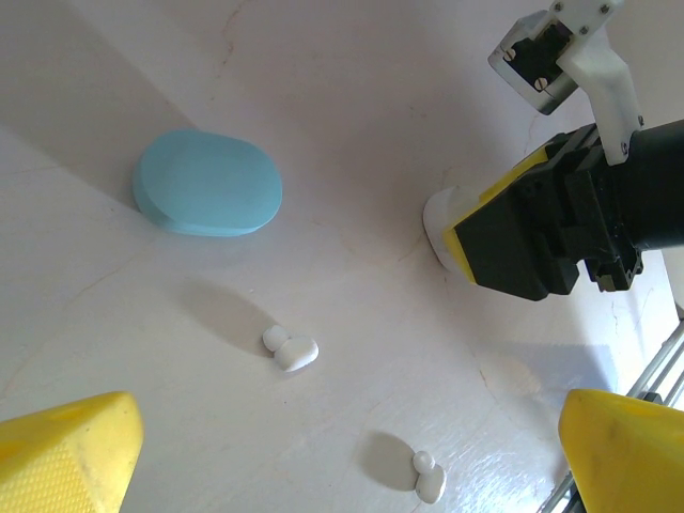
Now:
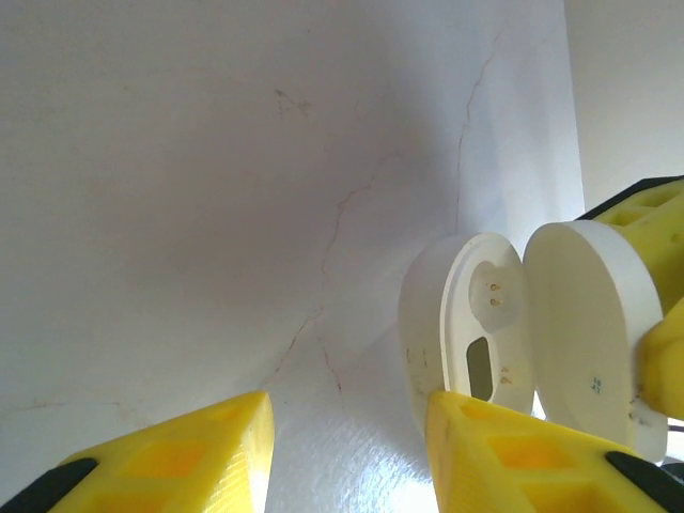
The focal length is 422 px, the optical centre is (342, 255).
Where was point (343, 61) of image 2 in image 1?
[444, 95]
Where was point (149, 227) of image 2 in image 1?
[355, 159]
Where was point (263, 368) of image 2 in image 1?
[403, 247]
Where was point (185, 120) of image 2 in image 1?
[370, 115]
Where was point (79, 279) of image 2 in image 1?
[330, 174]
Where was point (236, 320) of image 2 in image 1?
[391, 216]
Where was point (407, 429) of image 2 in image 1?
[492, 332]
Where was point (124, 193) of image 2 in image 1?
[347, 142]
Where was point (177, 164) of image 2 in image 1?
[367, 134]
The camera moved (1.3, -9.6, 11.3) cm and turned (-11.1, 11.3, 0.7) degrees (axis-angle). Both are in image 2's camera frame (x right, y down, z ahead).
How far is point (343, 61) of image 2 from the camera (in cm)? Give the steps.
Same point in image 1: (444, 95)
Lens distortion: small
Corrected for the turn = (444, 95) rotated by (11.1, -11.3, -0.7) degrees = (362, -2)
Shift in y = -2 - 61 = -63 px
Pixels from centre = -2 - 255 = -257 px
Depth = (focal length * move down - pixels from centre * move ahead) / shift = (422 * (-9.6) - (-257) * 11.3) / (-63) = (-4051.2 - (-2904.1)) / (-63) = -1147.1 / (-63) = 18.2 cm
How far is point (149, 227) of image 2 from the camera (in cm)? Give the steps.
Same point in image 1: (355, 159)
Lens distortion: small
Corrected for the turn = (355, 159) rotated by (11.1, -11.3, -0.7) degrees = (267, 66)
Shift in y = 66 - 227 = -161 px
Pixels from centre = 66 - 255 = -189 px
Depth = (focal length * move down - pixels from centre * move ahead) / shift = (422 * (-9.6) - (-189) * 11.3) / (-161) = (-4051.2 - (-2135.7)) / (-161) = -1915.5 / (-161) = 11.9 cm
